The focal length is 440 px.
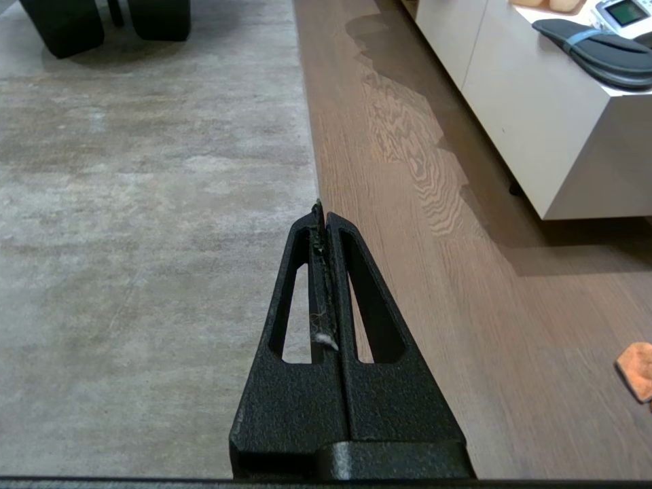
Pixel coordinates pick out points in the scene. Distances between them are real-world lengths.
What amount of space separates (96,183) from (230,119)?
1.580ft

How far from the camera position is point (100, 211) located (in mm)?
1101

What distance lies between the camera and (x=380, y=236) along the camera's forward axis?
1103 millimetres

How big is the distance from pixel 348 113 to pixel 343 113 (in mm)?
19

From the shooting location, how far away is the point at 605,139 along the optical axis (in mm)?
865

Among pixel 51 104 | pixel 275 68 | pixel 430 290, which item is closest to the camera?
pixel 430 290

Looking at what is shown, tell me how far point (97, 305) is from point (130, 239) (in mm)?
199

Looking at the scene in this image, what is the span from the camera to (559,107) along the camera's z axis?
0.936 meters

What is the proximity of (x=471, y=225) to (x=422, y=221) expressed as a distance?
124 mm

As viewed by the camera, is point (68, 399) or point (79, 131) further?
point (79, 131)

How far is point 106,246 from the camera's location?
1022mm

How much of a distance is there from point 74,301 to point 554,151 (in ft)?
3.540

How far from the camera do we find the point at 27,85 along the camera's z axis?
1538 mm

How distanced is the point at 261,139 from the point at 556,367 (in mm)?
988

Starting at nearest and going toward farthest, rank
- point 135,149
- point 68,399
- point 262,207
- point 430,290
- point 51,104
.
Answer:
1. point 68,399
2. point 430,290
3. point 262,207
4. point 135,149
5. point 51,104

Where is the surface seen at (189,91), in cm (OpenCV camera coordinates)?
(-50.2, -55.7, 155.2)

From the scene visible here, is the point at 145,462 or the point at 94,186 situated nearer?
the point at 145,462

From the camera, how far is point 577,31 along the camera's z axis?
0.907 metres

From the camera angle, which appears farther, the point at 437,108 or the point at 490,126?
the point at 437,108

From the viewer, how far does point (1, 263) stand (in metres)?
0.966

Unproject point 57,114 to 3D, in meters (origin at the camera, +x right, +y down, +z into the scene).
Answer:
(-0.925, -0.449, 1.417)

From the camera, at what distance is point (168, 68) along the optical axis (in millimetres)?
1669

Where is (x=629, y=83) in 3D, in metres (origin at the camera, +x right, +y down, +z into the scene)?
(0.522, -0.279, 0.808)
